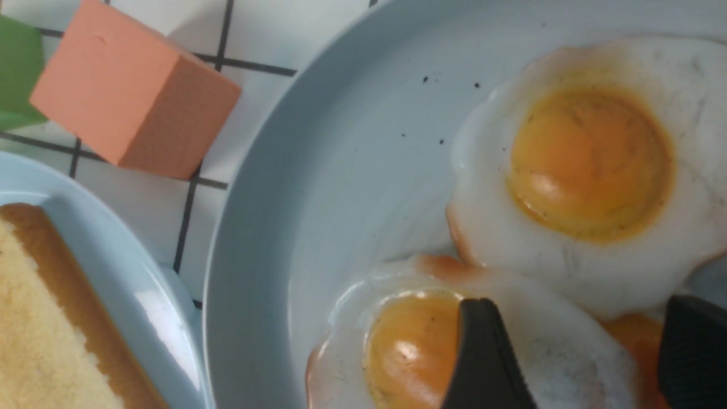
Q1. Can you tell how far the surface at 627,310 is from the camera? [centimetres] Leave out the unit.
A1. 12.9

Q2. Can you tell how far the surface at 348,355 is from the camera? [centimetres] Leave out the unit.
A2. 14.0

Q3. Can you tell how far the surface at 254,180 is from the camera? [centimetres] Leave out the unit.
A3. 14.6

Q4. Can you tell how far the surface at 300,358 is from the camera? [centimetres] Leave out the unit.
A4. 15.9

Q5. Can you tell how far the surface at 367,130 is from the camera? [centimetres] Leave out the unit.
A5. 15.0

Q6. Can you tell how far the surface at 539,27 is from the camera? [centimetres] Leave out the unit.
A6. 13.9

